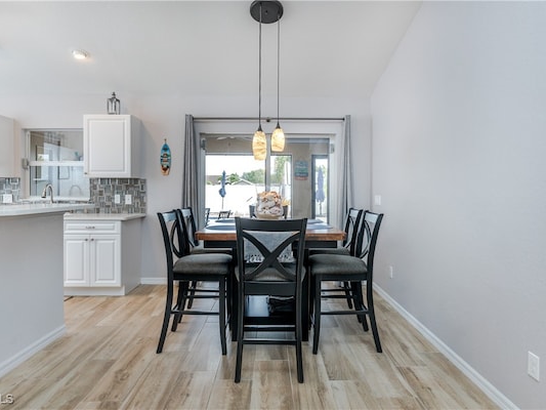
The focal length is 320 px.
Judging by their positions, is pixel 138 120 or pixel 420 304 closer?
pixel 420 304

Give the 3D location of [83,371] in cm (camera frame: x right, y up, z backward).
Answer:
(-122, -107, -204)

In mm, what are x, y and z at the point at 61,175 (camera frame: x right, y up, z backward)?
(-2795, 387, -4211)

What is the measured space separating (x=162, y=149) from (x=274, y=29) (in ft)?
6.46

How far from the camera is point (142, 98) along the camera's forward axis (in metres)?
4.09

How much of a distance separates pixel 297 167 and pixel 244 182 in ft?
2.54

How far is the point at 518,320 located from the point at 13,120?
5.47 m

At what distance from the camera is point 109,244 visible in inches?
140

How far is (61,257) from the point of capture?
8.42ft

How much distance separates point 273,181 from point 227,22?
2010 millimetres

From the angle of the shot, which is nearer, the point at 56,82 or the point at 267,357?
the point at 267,357

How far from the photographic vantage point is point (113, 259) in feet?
11.7

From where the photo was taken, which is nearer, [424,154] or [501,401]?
[501,401]

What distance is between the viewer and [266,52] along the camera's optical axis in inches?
136

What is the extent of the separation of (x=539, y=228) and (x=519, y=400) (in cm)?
88

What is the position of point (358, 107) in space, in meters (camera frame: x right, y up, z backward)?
(1.12, 1.29, -4.14)

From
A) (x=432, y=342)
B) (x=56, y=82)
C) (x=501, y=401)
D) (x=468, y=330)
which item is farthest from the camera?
(x=56, y=82)

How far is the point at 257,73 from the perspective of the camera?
376 cm

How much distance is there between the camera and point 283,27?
3.11 metres

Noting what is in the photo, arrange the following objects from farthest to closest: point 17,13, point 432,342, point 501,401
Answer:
point 17,13, point 432,342, point 501,401

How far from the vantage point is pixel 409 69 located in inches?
118

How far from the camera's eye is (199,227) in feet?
14.2

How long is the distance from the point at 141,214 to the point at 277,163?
1892mm
